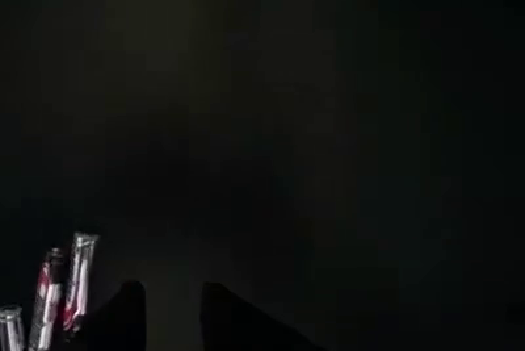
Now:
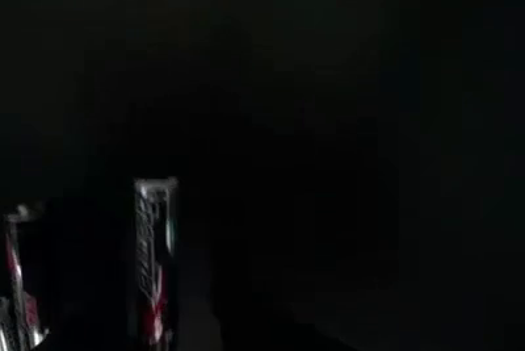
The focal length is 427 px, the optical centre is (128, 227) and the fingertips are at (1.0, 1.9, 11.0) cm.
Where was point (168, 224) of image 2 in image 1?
[83, 264]
